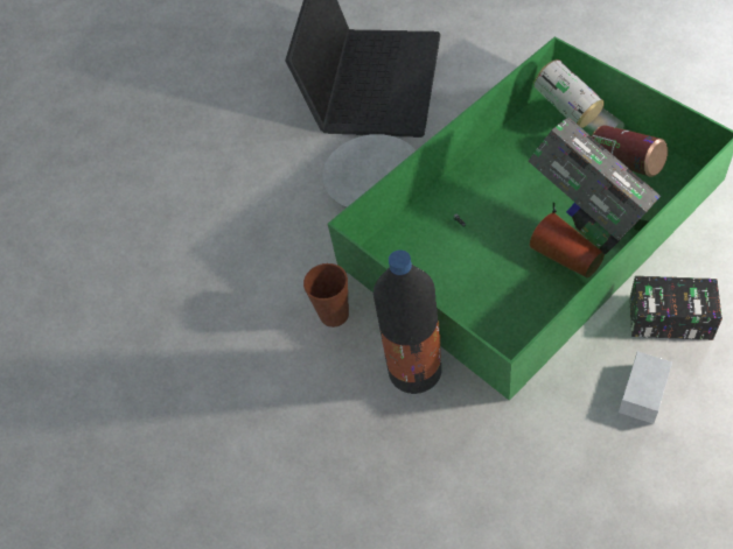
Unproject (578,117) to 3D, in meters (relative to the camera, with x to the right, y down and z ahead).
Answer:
(0.382, -0.284, 1.553)

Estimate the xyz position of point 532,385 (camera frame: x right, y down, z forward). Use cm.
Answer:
(26.5, 17.6, 137.2)

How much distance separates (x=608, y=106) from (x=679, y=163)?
178 mm

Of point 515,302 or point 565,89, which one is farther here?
point 565,89

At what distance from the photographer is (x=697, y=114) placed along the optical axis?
1502mm

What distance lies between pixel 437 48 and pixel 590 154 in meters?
0.58

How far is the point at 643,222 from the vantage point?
1492 mm

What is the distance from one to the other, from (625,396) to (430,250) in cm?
43.5

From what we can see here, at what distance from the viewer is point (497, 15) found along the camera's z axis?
188.3cm

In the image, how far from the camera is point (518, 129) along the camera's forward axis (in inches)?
66.21

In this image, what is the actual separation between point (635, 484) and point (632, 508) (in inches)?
1.50

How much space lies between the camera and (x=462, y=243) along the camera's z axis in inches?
60.72

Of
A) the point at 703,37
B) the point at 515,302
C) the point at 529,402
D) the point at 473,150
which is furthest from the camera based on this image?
the point at 703,37

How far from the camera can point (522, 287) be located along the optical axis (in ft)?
4.84

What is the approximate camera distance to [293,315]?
1.50m

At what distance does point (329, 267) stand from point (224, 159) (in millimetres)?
430

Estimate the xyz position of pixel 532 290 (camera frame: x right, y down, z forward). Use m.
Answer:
(0.283, 0.028, 1.468)

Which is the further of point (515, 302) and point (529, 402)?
point (515, 302)

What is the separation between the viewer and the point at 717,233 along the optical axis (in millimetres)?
1496

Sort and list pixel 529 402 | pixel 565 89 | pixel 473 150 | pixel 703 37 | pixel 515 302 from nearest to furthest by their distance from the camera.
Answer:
pixel 529 402 → pixel 515 302 → pixel 565 89 → pixel 473 150 → pixel 703 37

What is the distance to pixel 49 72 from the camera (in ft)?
6.36

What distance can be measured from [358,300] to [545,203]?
1.275 ft
